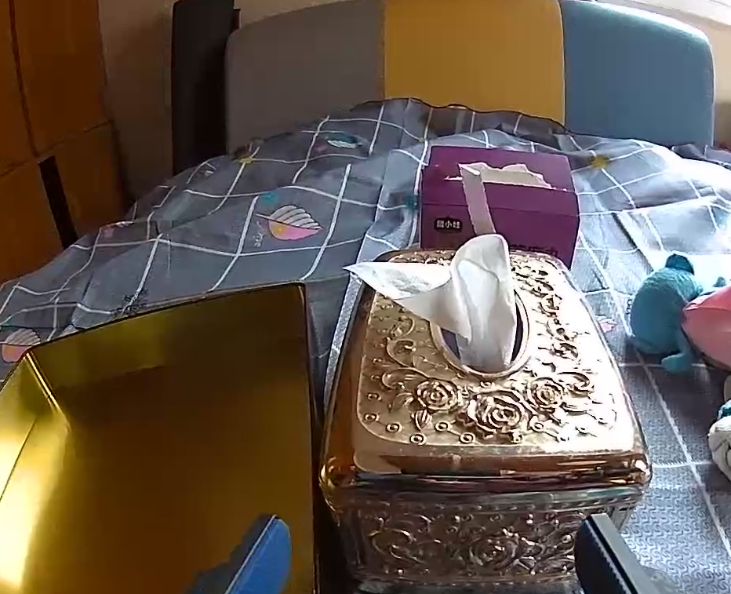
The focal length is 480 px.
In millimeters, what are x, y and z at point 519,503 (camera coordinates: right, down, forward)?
(51, 68, 144)

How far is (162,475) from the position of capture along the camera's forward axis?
286 mm

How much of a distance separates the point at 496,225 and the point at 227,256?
36.3 cm

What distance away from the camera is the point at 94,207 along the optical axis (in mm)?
1231

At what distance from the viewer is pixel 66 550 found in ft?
0.779

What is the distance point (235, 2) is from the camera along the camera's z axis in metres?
1.142

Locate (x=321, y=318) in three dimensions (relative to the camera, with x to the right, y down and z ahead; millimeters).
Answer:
(-37, 18, 411)

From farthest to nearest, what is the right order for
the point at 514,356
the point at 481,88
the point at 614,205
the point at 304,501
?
1. the point at 481,88
2. the point at 614,205
3. the point at 304,501
4. the point at 514,356

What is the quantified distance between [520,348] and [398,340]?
50 mm

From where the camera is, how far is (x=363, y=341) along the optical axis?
0.205m

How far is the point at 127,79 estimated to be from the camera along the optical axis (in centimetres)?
128.0

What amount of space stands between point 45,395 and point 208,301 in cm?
19.4

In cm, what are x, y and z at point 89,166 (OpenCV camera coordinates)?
(-79.9, -40.9, 120.4)

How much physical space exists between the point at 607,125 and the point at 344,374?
38.56 inches

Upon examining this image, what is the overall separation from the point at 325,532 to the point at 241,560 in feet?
0.390

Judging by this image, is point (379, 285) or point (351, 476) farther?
point (379, 285)

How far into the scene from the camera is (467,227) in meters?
0.298

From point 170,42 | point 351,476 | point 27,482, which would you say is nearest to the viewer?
point 351,476

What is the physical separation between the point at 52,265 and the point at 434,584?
742 millimetres

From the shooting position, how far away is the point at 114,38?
3.992ft

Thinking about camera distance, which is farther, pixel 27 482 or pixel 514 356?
pixel 27 482

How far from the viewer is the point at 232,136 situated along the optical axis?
108.1 cm

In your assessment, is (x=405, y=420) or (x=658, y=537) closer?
(x=405, y=420)
